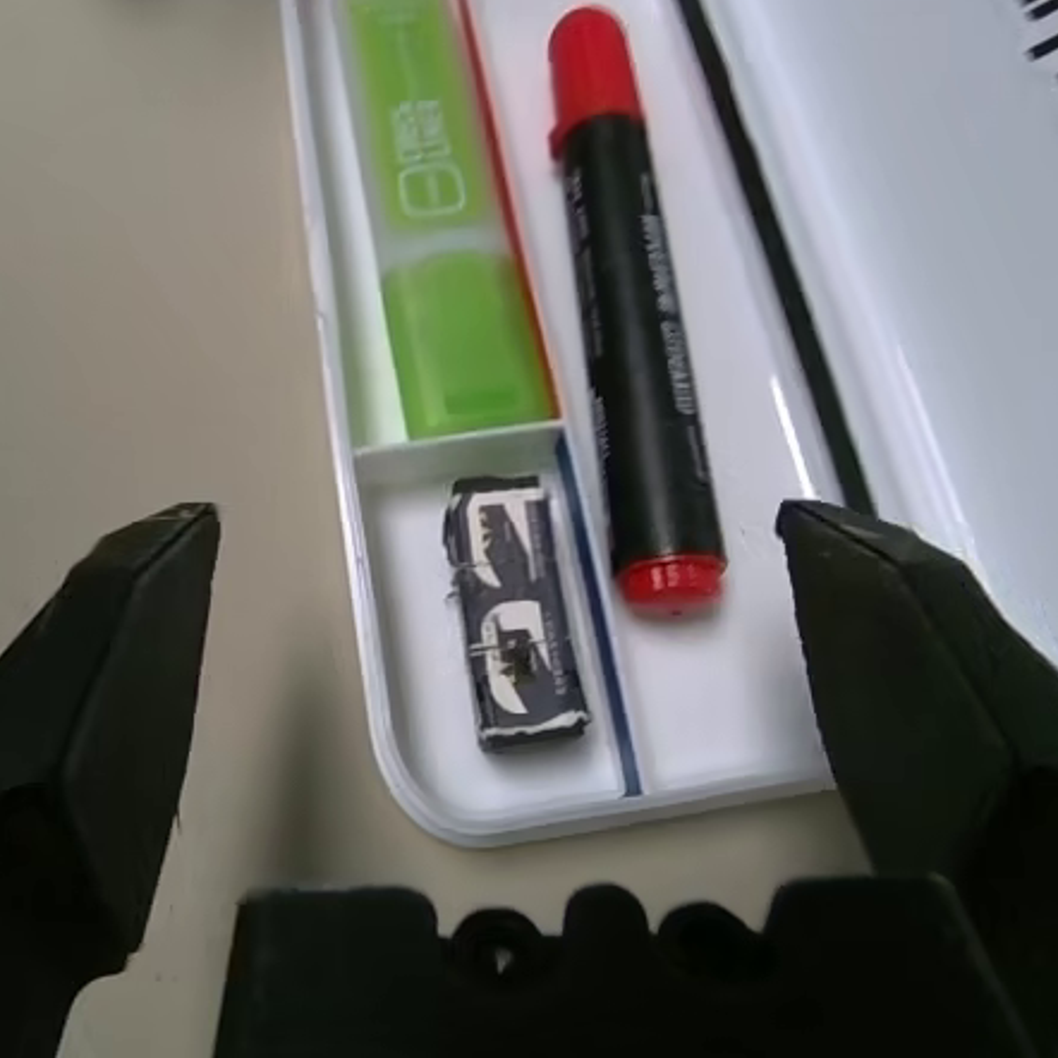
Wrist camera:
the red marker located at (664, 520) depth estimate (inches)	5.9
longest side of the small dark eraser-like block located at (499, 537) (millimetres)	42
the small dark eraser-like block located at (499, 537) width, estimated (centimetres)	1.6
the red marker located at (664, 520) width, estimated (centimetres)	1.6
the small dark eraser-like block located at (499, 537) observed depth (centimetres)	15.0
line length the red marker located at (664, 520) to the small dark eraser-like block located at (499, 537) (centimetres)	2.6
